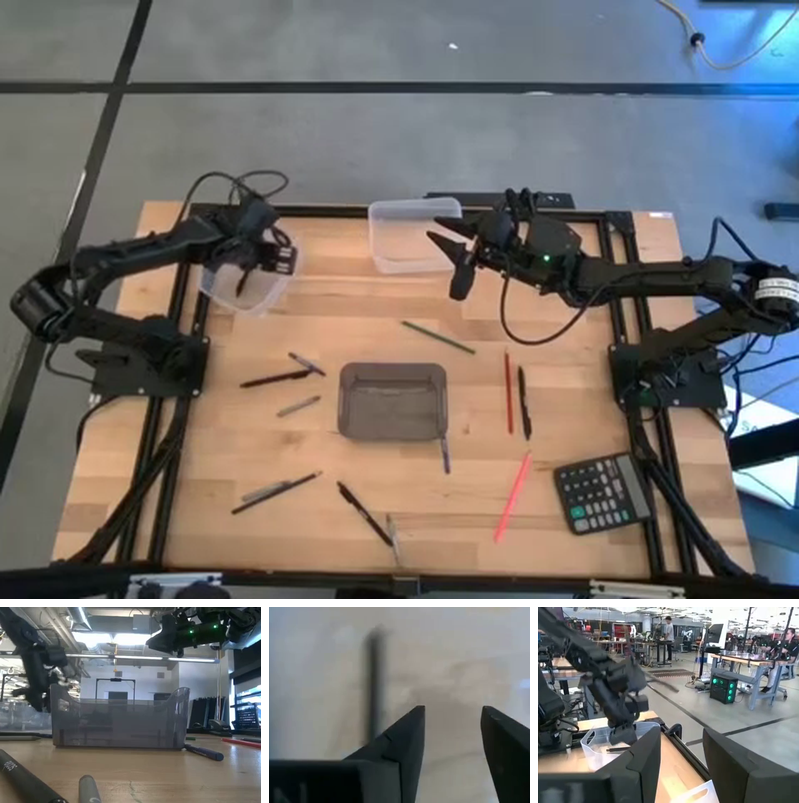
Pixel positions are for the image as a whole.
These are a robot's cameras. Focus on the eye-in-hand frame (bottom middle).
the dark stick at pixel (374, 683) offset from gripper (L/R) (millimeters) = 52 to the left
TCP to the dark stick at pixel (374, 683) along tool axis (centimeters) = 5.3
